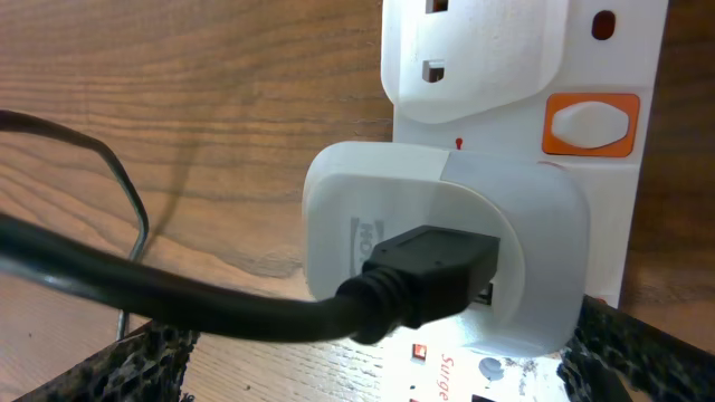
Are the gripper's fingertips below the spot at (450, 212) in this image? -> Yes.
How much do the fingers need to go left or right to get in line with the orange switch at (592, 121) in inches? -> Estimate: 2.3 in right.
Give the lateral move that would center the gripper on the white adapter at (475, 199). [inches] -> Looks like 0.9 in right.
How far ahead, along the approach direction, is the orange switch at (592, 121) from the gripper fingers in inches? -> Looks like 0.7 in.
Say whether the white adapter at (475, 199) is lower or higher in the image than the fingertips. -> In the image, the white adapter at (475, 199) appears higher than the fingertips.
